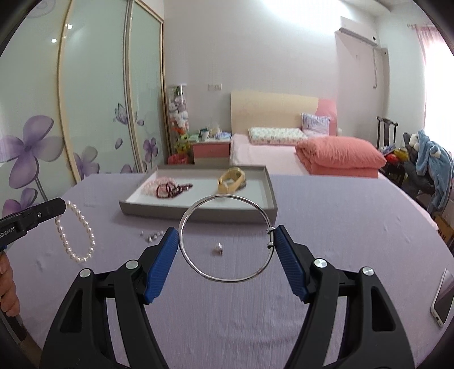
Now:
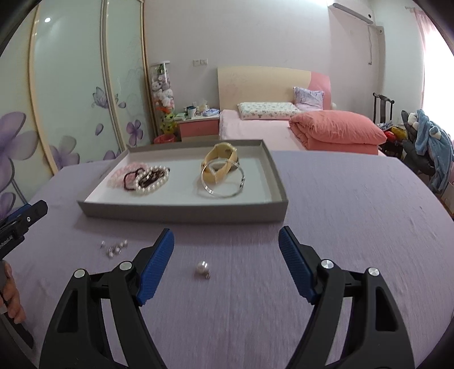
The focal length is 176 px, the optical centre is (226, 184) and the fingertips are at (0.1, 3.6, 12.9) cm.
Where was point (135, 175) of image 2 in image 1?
[166, 187]
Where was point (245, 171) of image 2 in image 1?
[250, 189]
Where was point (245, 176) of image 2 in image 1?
[249, 192]
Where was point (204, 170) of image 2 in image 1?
[219, 187]
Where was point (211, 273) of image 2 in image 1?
[223, 253]
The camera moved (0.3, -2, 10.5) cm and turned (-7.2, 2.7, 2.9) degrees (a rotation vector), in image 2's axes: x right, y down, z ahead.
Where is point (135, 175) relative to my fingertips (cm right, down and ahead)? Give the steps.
Match in image 1: (166, 187)
Lens distortion: too large to triangulate
Depth by eye: about 30.8 cm
Right of the camera: about -17.7 cm
Down from the camera: about -1.8 cm
Offset = (right, down, depth) - fingertips = (-17.7, -1.8, 30.8) - (0.1, 3.6, 12.9) = (-17.8, -5.4, 17.9) cm
Between the fingers? no
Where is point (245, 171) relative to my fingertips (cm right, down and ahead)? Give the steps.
Match in image 1: (250, 189)
Lens distortion: small
Corrected for the turn = (250, 189) rotated by (7.2, -2.7, -2.9) degrees = (241, 166)
Shift in y = 166 - 171 = -5 px, too small to triangulate
Depth by eye: about 32.5 cm
Right of the camera = (x - centre x) * depth / focal length = (245 - 226) * 32.5 / 176 = 3.5 cm
Down from the camera = (y - centre y) * depth / focal length = (171 - 184) * 32.5 / 176 = -2.4 cm
Offset = (right, down, depth) - fingertips = (3.5, -2.4, 32.5) - (0.1, 3.6, 12.9) = (3.4, -6.0, 19.6) cm
Between the fingers? no
